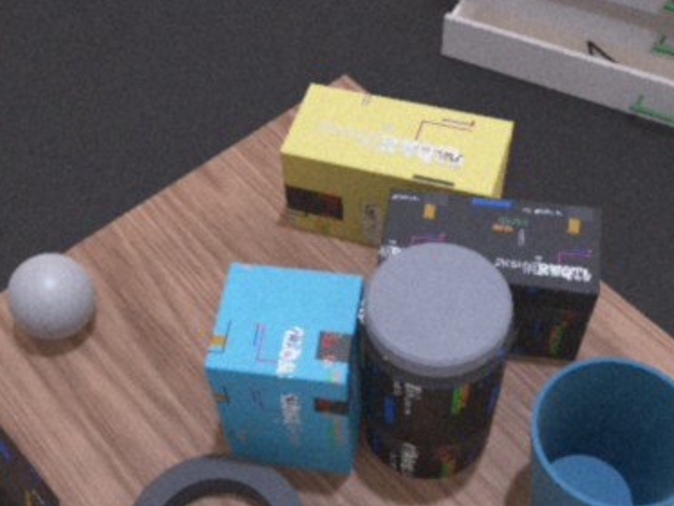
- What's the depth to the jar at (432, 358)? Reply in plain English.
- Estimated at 0.442 meters.
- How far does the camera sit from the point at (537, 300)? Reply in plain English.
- About 0.548 meters from the camera.
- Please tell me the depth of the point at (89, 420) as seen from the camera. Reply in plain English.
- The point at (89, 420) sits about 0.584 meters away.
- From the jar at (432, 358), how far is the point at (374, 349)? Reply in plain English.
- The distance is about 0.035 meters.
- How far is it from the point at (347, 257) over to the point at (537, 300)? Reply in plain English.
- Straight line: 0.152 meters.
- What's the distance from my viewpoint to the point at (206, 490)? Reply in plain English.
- 0.545 meters or so.
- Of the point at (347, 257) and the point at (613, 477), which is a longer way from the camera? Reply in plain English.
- The point at (347, 257) is the more distant one.
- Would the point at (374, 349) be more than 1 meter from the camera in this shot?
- No
